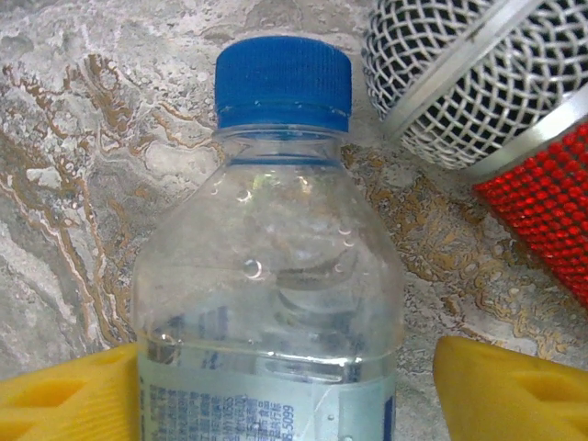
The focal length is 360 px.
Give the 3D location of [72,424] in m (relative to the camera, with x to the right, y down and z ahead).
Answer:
(-0.037, 0.034, 0.058)

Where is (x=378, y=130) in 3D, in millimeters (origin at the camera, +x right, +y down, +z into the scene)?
(26, -28, 110)

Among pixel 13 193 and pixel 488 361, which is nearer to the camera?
pixel 488 361

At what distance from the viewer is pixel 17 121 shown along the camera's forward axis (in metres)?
0.139

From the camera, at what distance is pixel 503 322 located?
10.6cm

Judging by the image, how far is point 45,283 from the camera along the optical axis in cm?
14.2

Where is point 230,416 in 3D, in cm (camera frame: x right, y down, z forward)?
(-1.2, 3.6, 6.5)

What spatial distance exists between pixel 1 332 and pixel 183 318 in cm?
13.0

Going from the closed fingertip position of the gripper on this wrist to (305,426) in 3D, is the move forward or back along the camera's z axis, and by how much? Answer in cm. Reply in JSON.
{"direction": "back", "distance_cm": 3.1}

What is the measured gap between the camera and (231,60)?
7.7 cm

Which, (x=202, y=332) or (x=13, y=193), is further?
(x=13, y=193)

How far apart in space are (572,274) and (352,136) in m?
0.067

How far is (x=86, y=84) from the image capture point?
5.18 inches

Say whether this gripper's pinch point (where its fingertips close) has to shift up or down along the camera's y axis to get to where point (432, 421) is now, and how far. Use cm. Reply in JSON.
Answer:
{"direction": "down", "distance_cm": 2.8}

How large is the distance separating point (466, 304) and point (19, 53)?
18.4 centimetres

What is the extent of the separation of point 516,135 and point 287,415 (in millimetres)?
64

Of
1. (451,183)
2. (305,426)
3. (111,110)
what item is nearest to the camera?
(305,426)

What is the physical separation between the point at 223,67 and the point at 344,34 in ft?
0.165

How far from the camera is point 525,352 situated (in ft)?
0.345

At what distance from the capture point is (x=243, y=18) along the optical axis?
11.7 centimetres

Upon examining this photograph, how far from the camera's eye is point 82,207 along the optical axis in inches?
5.34

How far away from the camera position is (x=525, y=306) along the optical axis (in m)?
0.104

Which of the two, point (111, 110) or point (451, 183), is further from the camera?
point (111, 110)

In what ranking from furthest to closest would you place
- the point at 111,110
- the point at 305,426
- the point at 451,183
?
1. the point at 111,110
2. the point at 451,183
3. the point at 305,426

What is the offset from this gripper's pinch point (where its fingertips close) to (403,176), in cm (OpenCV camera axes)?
(3.2, -4.9, 1.6)

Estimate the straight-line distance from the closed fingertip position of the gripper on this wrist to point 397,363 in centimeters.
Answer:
3.8
